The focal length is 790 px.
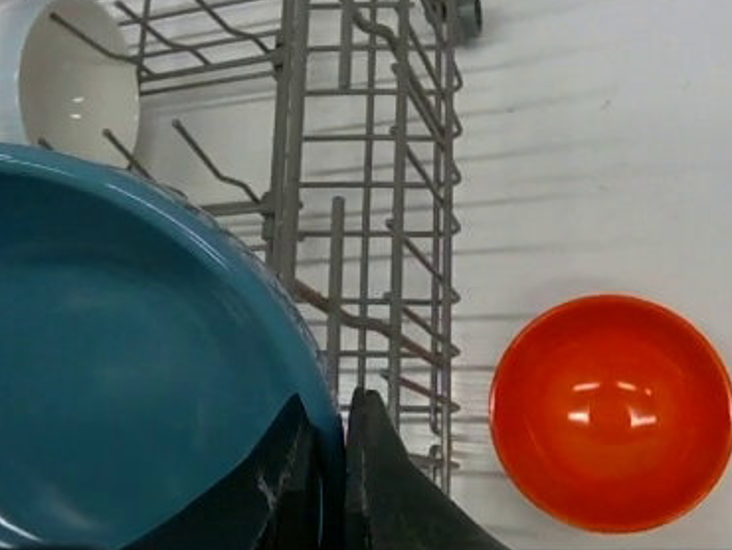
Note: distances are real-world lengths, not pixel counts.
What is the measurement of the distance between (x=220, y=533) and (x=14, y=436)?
10.4 cm

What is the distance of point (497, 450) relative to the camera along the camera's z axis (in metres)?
0.378

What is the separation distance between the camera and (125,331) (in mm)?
161

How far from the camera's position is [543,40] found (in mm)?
476

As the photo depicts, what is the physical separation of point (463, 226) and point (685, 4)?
0.586 ft

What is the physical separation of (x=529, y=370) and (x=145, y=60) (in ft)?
1.114

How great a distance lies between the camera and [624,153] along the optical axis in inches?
17.45

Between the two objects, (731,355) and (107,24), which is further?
(107,24)

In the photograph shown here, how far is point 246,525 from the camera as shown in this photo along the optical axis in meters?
0.083

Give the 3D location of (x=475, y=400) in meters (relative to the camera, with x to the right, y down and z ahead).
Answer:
(0.062, 0.071, 0.437)

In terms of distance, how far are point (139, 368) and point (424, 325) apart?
0.276 m

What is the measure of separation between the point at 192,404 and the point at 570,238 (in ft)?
1.052

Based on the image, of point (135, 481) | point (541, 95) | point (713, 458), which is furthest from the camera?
point (541, 95)

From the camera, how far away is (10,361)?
0.162m

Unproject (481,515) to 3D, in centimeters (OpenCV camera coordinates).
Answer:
(6.2, 12.9, 41.4)

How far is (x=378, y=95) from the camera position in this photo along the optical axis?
480 mm

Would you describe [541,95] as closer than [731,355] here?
No

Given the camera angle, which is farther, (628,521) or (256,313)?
(628,521)

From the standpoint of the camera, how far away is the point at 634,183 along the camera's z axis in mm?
437

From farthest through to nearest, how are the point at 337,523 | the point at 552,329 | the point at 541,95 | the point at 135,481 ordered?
the point at 541,95, the point at 552,329, the point at 135,481, the point at 337,523

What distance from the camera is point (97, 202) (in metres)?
0.140

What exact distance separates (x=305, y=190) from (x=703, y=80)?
23.5cm

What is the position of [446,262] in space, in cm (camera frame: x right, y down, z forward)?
(4.5, -0.7, 44.2)
